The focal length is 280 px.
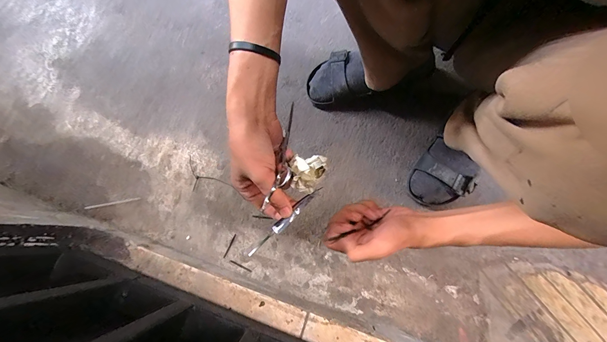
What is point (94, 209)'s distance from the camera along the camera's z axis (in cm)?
55.9

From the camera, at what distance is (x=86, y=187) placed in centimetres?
57.6

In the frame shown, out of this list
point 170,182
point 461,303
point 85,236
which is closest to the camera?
point 85,236

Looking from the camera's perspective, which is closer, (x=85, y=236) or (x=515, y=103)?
(x=515, y=103)

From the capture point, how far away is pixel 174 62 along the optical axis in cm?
64.4

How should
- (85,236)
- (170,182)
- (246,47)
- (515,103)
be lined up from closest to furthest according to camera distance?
(515,103) < (246,47) < (85,236) < (170,182)

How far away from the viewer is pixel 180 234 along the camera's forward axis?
0.54m

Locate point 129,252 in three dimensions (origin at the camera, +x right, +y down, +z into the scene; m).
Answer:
(-0.282, 0.131, 0.456)

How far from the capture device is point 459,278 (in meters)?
0.52

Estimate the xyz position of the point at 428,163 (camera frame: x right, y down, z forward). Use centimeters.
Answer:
(23.7, -1.4, 52.7)

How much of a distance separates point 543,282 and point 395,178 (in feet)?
1.05

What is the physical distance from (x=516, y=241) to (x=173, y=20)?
79.8cm

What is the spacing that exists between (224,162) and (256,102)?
281mm

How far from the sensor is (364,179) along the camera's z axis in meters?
0.57

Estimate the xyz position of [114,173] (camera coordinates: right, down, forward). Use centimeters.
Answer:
(-39.0, 0.5, 58.4)

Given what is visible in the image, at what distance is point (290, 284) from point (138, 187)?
36.2cm

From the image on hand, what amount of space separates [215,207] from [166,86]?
11.84 inches

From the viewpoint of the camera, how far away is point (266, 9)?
1.042ft

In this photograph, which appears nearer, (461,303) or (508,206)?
(508,206)

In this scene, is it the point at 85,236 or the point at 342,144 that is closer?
the point at 85,236

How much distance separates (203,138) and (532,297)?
27.27 inches

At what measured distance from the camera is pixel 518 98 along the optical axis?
0.19 meters

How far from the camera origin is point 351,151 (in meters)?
0.58
